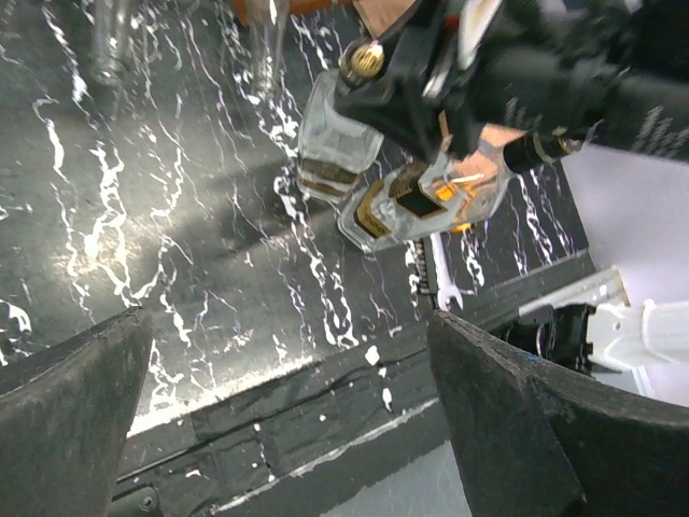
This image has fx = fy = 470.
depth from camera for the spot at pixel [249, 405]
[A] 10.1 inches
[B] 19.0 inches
B
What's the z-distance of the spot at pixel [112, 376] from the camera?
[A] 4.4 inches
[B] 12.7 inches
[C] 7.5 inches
A
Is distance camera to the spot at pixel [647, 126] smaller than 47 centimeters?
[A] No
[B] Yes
B
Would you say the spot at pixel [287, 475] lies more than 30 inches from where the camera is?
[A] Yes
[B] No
B
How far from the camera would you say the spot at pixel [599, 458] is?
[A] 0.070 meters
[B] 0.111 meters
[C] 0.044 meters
A
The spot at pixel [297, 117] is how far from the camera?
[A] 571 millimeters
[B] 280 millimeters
A
